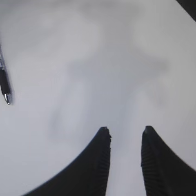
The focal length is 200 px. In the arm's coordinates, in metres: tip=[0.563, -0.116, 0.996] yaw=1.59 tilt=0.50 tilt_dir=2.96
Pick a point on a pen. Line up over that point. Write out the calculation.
Pen: pixel (2, 77)
Spot straight below the gripper: (109, 113)
Gap right in the picture ≈ -0.163 m
Gap up in the picture ≈ 0.058 m
Picture right, in the arm's axes = (cos(yaw), sin(yaw)) = (cos(1.59), sin(1.59)) = (-0.019, 1.000)
Picture up, in the arm's axes = (-sin(yaw), cos(yaw)) = (-1.000, -0.019)
Move = gap right × picture right + gap up × picture up = -0.163 × (-0.019, 1.000) + 0.058 × (-1.000, -0.019) = (-0.055, -0.164) m
Goal = tip + move = (0.563, -0.116) + (-0.055, -0.164) = (0.508, -0.280) m
Distance to move = √((-0.055)² + (-0.164)²) = 0.173 m
Already lined up (within 0.02 m)? 0.173 ≥ 0.02, so no
